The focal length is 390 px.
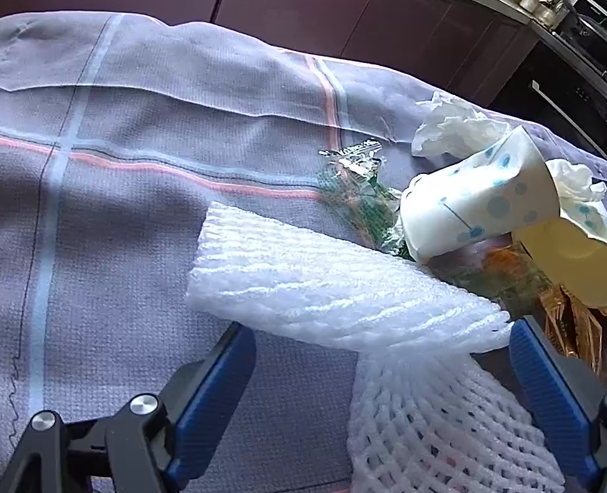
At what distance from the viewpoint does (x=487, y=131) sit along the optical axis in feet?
0.874

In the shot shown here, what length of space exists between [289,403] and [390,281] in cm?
6.2

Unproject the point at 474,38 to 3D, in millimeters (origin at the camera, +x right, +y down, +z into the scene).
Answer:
(562, -716, 1112)

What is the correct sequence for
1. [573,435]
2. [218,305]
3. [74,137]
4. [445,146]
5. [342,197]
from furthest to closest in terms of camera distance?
[445,146]
[342,197]
[74,137]
[218,305]
[573,435]

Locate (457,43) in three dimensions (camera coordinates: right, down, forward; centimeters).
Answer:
(46.8, -65.0, 106.0)

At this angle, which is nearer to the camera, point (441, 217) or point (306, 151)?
point (441, 217)

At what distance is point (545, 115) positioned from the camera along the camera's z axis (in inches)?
52.52

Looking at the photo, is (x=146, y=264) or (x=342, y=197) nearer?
(x=146, y=264)

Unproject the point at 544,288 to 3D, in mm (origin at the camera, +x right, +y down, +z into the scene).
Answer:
(126, 24, 178)

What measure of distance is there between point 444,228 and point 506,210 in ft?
0.105

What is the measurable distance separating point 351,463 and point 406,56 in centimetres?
103.4

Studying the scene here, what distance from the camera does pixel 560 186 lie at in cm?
21.5

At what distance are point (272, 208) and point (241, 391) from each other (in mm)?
109

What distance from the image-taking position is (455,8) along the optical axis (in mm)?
879

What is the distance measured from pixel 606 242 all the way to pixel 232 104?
240mm

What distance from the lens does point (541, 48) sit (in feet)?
4.037

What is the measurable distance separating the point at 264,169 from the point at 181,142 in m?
0.048

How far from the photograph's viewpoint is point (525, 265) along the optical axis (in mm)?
191

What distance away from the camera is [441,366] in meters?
0.158

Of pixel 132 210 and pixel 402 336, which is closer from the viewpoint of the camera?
pixel 402 336

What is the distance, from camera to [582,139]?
4.150ft

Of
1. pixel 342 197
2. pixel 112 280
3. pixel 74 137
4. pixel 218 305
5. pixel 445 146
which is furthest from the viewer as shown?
pixel 445 146

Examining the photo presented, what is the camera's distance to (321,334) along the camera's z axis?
125 millimetres
